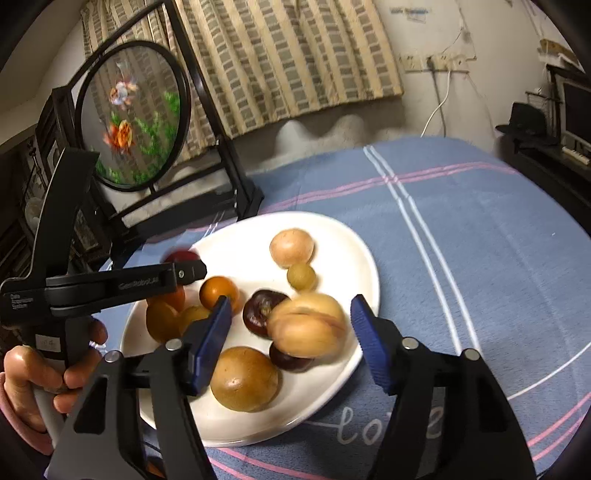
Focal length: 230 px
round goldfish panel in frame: Yes.
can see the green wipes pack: No.
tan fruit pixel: column 307, row 325
